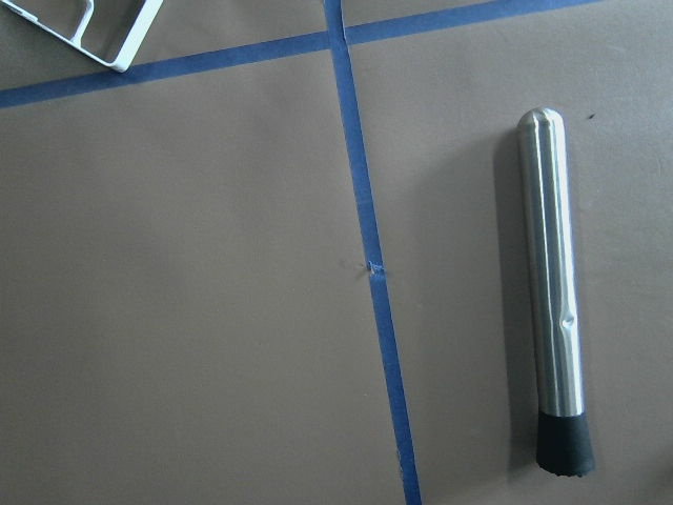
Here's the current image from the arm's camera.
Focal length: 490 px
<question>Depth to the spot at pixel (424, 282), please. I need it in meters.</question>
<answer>0.291</answer>
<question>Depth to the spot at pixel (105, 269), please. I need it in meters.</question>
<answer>0.290</answer>
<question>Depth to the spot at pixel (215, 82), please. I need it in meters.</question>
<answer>0.277</answer>
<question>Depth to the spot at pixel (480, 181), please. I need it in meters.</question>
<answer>0.284</answer>
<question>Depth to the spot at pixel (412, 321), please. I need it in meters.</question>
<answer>0.294</answer>
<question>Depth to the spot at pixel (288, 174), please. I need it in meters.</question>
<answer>0.283</answer>
